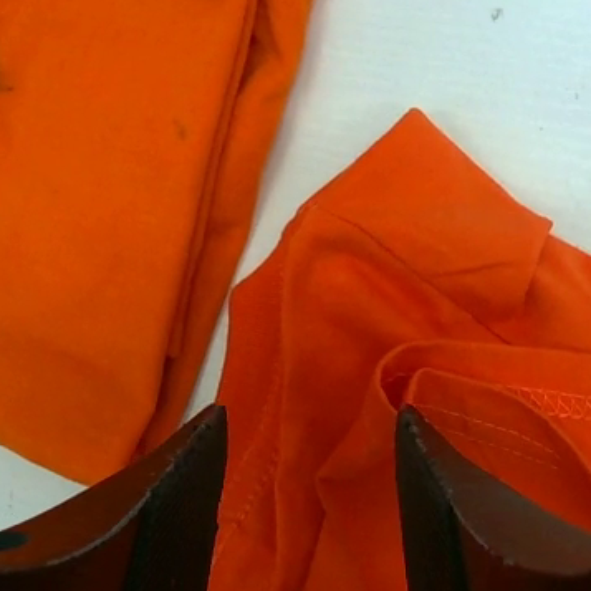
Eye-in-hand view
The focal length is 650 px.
Counting only the direction the gripper points, the cloth at 40,120 is ahead of the jaw tips by 110 mm.
Seen from the wrist camera, the cloth at 40,120 is offset from the fingertips by 87 mm left.
